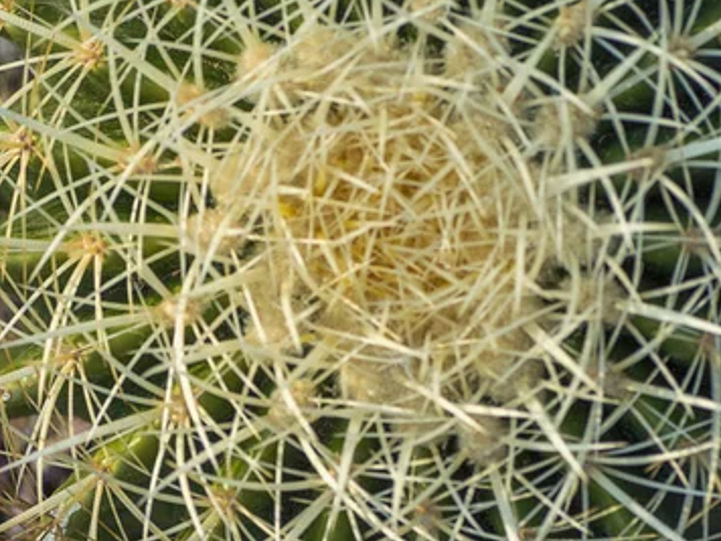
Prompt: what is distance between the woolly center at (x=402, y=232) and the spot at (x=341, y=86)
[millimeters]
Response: 41 mm

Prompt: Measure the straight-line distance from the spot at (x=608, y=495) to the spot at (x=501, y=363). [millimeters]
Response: 51 mm

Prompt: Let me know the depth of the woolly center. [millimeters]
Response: 548 mm

